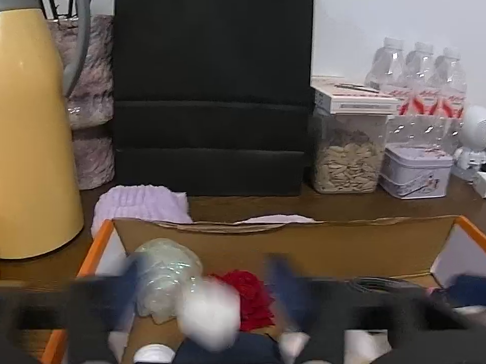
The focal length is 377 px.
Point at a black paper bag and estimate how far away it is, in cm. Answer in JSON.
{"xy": [211, 70], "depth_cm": 45.5}
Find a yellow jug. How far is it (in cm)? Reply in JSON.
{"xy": [5, 120], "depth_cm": 30.7}
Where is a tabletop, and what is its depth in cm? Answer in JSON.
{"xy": [45, 266], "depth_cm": 34.7}
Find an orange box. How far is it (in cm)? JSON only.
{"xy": [101, 237], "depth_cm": 27.2}
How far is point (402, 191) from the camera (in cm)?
48.9
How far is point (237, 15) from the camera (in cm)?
43.0
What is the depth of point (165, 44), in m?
0.445
